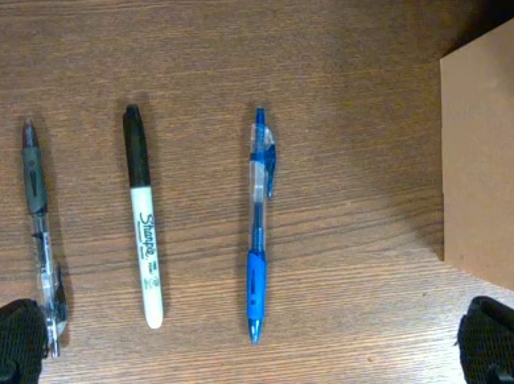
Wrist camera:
(1) Can you tell me the distance from the gripper's fingers to the grey pen at pixel (49,276)?
Solution: 21.0cm
(2) Can you tell me the distance from the gripper's fingers to the blue pen at pixel (263,148)?
Solution: 17.6cm
(3) Can you tell me the distance from the gripper's fingers to the white marker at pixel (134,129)?
Solution: 19.0cm
